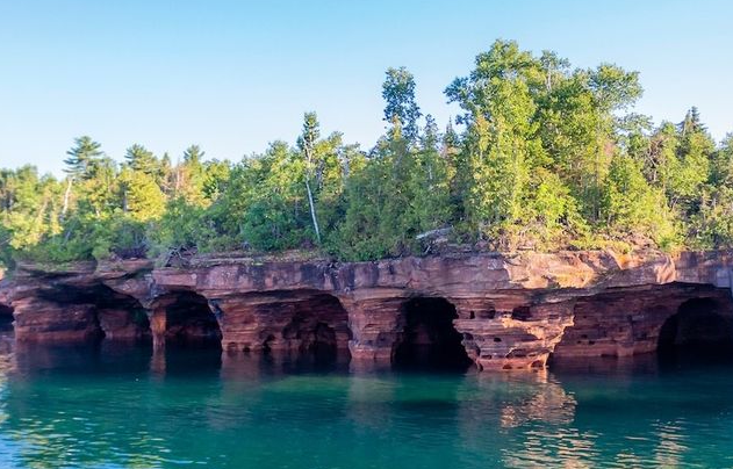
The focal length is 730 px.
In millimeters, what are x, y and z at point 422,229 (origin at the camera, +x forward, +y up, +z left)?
(40176, 280, -3097)

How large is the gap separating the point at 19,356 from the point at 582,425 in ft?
125

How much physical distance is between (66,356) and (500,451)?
35056 mm

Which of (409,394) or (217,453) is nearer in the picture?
(217,453)

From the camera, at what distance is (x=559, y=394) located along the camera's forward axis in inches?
1303

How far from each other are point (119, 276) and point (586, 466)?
39.2 metres

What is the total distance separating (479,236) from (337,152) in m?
18.6

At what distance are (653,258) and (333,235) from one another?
61.2 feet

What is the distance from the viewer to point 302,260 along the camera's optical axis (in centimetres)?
4438

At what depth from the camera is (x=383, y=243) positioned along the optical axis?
41.7 meters

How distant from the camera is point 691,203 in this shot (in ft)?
135

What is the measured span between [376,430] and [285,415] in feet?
15.7

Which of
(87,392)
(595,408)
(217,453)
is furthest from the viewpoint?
(87,392)

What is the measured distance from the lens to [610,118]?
40.6 m

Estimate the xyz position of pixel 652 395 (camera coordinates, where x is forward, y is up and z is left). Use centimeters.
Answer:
(3221, -731, -1300)

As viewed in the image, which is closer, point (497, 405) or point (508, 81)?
point (497, 405)

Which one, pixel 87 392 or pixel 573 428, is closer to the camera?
pixel 573 428

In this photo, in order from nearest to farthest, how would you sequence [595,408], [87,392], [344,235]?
[595,408]
[87,392]
[344,235]

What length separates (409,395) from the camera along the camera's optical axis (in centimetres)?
3404

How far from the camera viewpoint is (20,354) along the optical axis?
50.7 m

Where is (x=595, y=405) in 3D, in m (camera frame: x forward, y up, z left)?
(30.48, -7.34, -9.81)

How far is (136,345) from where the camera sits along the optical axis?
187ft

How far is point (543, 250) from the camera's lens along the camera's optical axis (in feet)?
119
